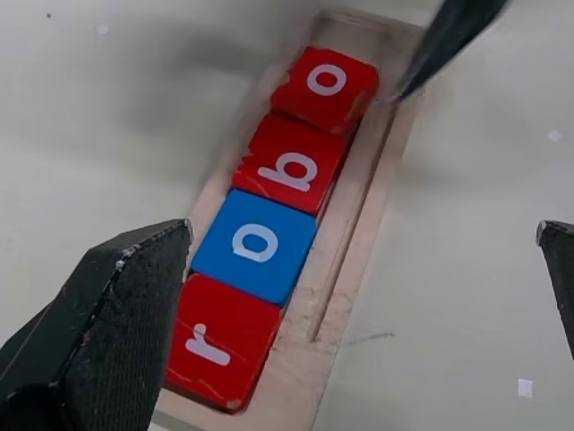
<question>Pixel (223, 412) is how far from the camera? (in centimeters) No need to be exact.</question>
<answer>around 14 centimeters</answer>
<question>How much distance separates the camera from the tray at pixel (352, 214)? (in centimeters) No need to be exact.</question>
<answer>around 17 centimeters</answer>
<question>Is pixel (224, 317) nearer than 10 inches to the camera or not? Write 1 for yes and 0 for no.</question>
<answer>1</answer>
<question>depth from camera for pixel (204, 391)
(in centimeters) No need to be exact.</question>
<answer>around 14 centimeters</answer>
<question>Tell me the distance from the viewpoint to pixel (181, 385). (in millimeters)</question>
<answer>around 144 millimeters</answer>
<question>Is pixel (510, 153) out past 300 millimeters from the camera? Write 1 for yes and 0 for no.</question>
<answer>0</answer>
